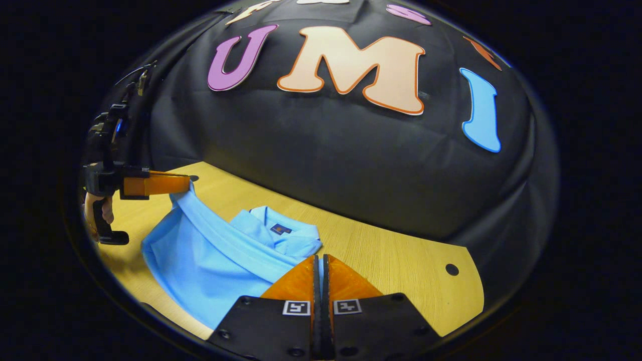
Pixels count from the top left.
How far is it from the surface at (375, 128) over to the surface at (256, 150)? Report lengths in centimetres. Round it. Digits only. 32
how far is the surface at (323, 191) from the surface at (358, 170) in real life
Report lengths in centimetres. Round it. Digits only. 11
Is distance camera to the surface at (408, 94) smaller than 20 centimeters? Nope.
